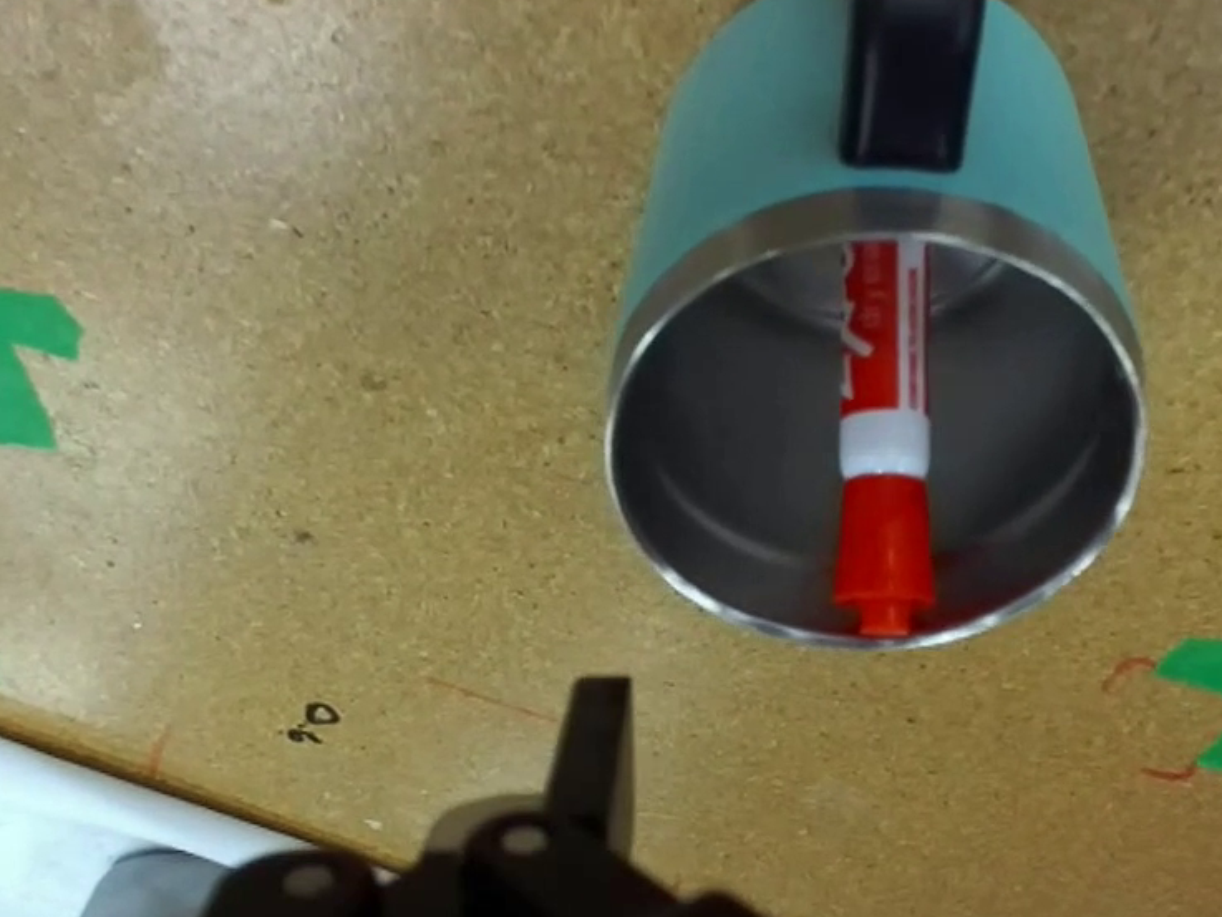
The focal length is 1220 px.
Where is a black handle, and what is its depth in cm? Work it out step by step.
Location: (922, 60)
Edges: (846, 69), (974, 74)
Span in pixels = √((974 - 846)² + (74 - 69)²) = 128 px
Actual span ≈ 1.7 cm
Distance = focal length · actual span / span in pixels = 1220 · 1.7 / 128 = 16.2 cm
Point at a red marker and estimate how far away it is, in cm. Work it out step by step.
Location: (886, 553)
Edges: (839, 438), (929, 438)
Span in pixels = 929 - 839 = 90 px
Actual span ≈ 1.6 cm
Distance = focal length · actual span / span in pixels = 1220 · 1.6 / 90 = 21.7 cm
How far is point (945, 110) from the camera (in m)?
0.17
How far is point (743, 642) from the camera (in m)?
0.40
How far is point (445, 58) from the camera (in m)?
0.27
